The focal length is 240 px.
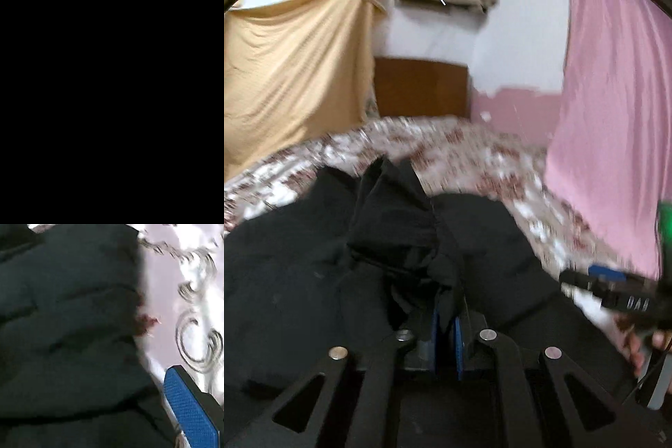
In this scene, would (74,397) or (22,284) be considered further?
(22,284)

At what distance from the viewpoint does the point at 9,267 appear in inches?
11.33

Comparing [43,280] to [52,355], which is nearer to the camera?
[52,355]

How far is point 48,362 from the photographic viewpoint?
189 millimetres

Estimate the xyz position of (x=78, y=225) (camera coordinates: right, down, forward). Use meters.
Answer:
(-0.044, -0.154, 0.306)

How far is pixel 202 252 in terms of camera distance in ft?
0.87

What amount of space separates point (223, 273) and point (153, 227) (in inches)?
6.69

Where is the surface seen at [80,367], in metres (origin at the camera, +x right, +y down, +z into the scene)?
(-0.024, 0.025, 0.181)

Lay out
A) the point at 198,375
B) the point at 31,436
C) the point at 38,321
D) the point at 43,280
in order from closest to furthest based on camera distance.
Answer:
the point at 31,436 → the point at 198,375 → the point at 38,321 → the point at 43,280

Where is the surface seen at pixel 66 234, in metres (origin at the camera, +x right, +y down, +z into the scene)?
(-0.059, -0.137, 0.297)

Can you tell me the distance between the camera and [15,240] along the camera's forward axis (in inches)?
12.40

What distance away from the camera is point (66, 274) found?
255 mm

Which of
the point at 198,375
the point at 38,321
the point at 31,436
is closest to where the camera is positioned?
the point at 31,436

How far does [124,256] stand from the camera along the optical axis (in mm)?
262

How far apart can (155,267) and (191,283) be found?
0.06 metres

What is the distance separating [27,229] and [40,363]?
0.24m

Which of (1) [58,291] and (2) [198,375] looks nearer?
(2) [198,375]

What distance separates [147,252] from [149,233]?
0.05 m

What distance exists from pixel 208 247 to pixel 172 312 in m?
0.10

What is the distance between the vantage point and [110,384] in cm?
17.1

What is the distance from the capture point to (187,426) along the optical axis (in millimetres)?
100

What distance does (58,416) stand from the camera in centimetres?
16.1

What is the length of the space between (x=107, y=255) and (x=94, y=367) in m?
0.14
